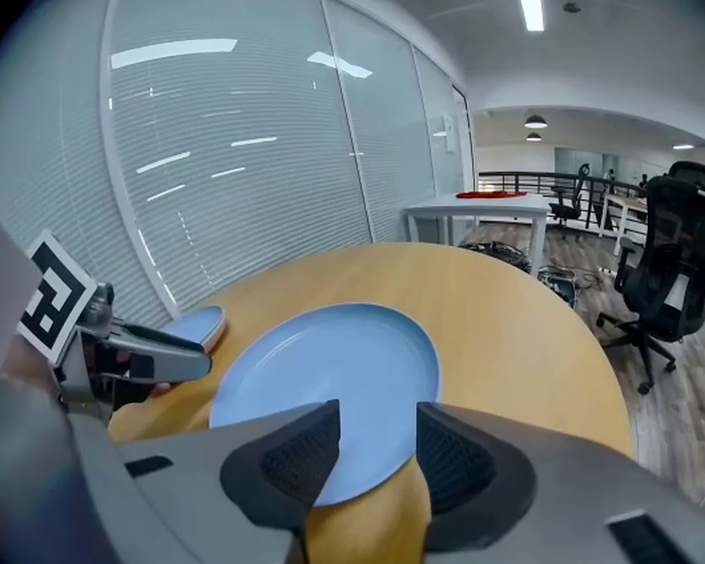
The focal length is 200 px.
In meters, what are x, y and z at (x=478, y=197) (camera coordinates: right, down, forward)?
(1.022, -0.723, 1.434)

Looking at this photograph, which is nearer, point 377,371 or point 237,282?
point 377,371

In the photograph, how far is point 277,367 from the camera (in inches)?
9.92

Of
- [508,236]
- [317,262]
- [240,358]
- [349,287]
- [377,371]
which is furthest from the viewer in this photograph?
[508,236]

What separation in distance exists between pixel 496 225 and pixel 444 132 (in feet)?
7.214

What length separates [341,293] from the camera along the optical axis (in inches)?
16.93

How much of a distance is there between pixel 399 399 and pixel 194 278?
80.3 centimetres

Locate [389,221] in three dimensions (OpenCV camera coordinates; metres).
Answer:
(0.259, -0.440, 1.417)

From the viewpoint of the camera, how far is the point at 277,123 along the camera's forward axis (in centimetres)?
75.9

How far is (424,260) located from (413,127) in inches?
64.47

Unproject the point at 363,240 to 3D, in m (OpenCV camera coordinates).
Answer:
(0.069, -0.266, 1.266)

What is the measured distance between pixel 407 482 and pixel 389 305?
26.4cm

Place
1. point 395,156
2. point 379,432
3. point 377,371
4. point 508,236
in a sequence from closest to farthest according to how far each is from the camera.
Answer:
1. point 379,432
2. point 377,371
3. point 395,156
4. point 508,236

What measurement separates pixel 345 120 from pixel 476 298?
3.961 ft

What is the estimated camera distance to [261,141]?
0.736 metres

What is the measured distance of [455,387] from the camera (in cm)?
17.5

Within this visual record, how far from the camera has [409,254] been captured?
545 millimetres

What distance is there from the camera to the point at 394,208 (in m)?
1.440

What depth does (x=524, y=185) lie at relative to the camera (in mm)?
2993

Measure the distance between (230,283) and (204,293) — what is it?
0.109 metres

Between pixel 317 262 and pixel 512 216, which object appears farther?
pixel 512 216

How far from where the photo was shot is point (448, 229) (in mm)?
2226

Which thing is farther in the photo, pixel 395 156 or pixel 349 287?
pixel 395 156
